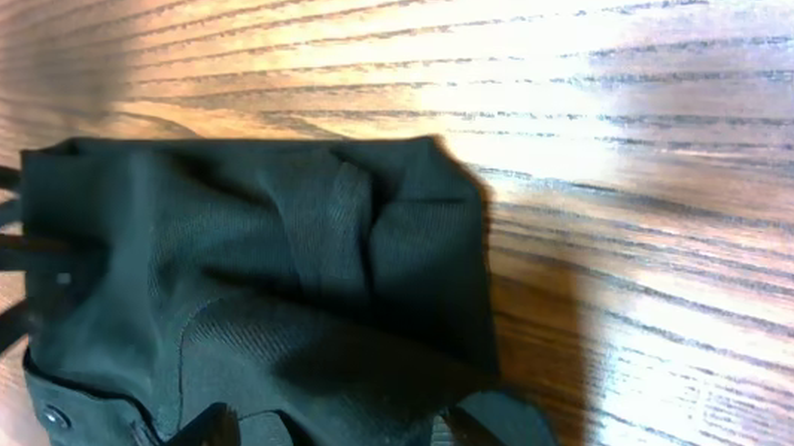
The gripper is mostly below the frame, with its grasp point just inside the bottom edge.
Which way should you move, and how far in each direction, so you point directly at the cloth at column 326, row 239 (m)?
Jog 0.002 meters left and 0.014 meters up.
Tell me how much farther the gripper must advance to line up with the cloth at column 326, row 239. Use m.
Roughly 0.063 meters ahead of the tips.
